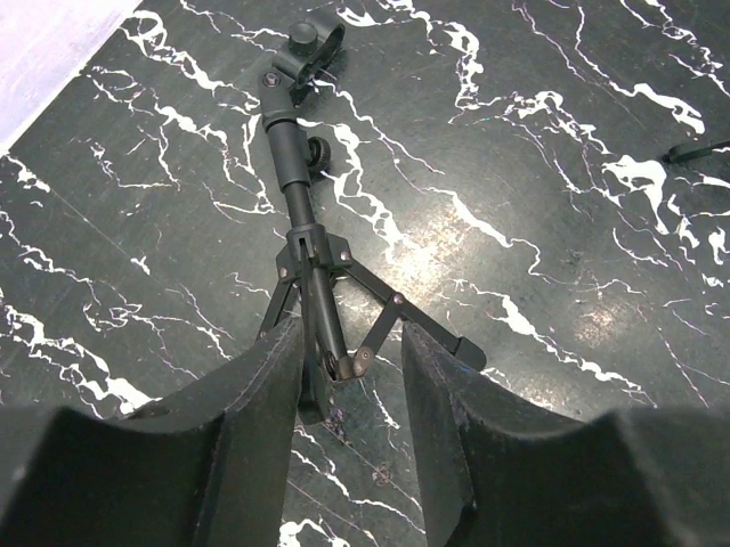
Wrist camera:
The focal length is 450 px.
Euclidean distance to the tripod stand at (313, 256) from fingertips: 4 in
